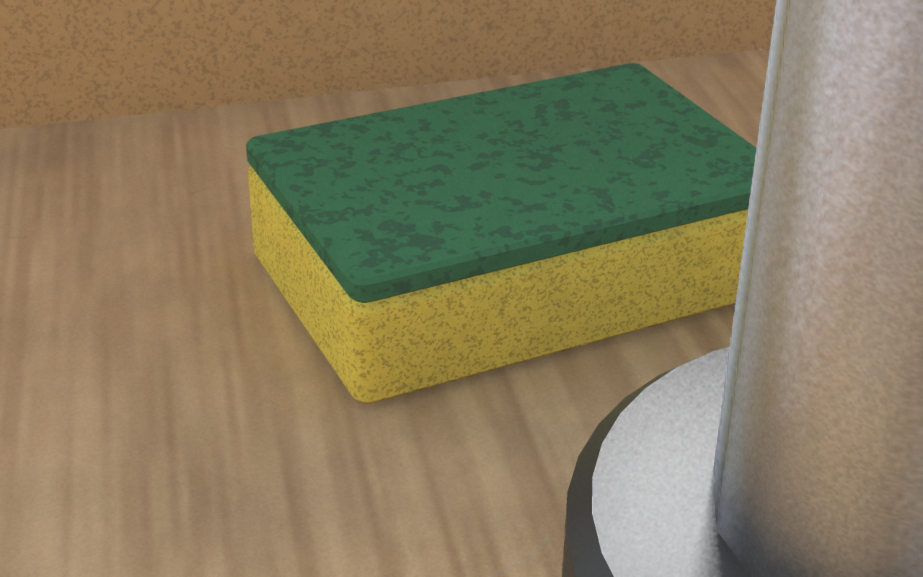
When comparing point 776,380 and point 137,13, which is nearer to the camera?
point 776,380

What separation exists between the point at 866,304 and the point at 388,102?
27.5 cm

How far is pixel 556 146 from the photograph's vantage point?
35.0cm

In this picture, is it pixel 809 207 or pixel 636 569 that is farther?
pixel 636 569

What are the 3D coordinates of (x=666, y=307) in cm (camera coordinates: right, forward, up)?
(4.8, 34.1, -0.4)

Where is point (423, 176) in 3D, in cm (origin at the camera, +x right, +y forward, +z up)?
(-0.9, 33.7, 2.6)

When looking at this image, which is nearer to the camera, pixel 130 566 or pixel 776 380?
pixel 776 380

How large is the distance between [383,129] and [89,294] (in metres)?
0.082

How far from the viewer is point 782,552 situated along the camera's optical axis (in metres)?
0.215

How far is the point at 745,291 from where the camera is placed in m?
0.214

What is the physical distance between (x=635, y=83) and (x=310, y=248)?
10.7cm

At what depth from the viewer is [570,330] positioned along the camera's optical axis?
0.331m

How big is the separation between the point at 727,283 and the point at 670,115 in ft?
0.156

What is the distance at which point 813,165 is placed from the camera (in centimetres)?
18.7

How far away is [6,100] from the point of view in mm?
423

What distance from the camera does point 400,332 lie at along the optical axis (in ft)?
1.015

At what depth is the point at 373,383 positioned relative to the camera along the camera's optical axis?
0.313 meters
